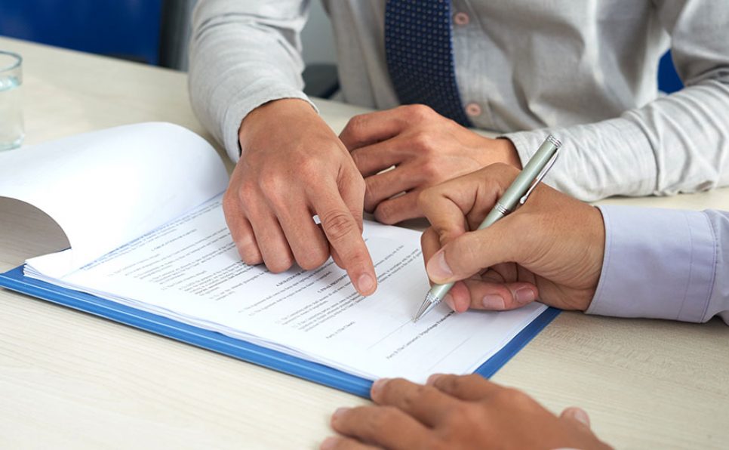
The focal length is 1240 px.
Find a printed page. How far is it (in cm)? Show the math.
Position in the image: (302, 299)
Endpoints: (30, 261), (521, 329)
Size in pixels = √((521 - 30)² + (329 - 261)²) = 496 px
Actual size ≈ 27.5 cm
Distance from the camera = focal length × actual size / size in pixels = 1240 × 27.5 / 496 = 68.8 cm
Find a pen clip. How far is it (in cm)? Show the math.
Position in the image: (539, 177)
Endpoints: (520, 204), (558, 147)
Size in pixels = √((558 - 520)² + (204 - 147)²) = 69 px
Actual size ≈ 3.8 cm
Distance from the camera = focal length × actual size / size in pixels = 1240 × 3.8 / 69 = 68.3 cm
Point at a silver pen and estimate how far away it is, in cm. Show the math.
Position in the image: (505, 207)
Endpoints: (414, 320), (558, 140)
Size in pixels = √((558 - 414)² + (320 - 140)²) = 231 px
Actual size ≈ 12.8 cm
Distance from the camera = focal length × actual size / size in pixels = 1240 × 12.8 / 231 = 68.7 cm
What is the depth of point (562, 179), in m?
0.84
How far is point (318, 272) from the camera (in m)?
0.74
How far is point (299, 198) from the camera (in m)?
0.75
